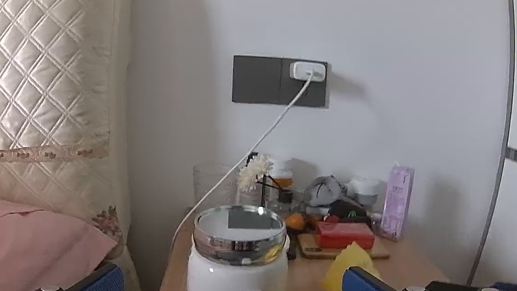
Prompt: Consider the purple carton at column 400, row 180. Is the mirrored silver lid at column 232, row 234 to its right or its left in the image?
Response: left

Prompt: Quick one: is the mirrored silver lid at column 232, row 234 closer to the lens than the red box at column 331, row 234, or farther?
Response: closer

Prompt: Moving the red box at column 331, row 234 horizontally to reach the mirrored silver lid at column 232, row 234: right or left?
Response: left

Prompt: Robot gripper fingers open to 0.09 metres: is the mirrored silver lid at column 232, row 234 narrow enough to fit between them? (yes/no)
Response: yes

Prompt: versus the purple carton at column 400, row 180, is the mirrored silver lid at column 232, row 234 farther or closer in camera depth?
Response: closer

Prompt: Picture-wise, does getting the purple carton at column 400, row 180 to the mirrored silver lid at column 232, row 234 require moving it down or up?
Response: down

